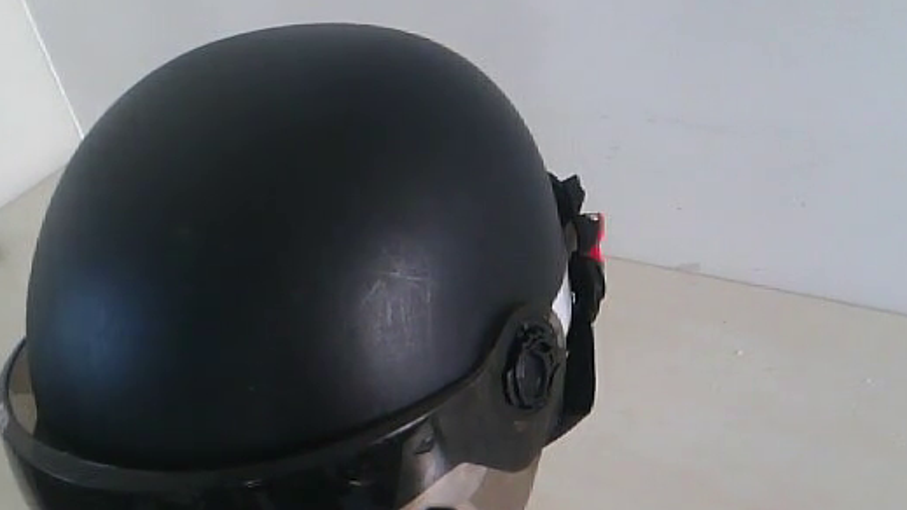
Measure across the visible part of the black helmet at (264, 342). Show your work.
Physical size ≈ 26.4 cm
Endpoints: (11, 460), (580, 196)
Size in the image = √((580 - 11)² + (460 - 196)²) = 627 px
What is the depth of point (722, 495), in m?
0.62
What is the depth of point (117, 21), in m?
1.01
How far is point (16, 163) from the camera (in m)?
1.12
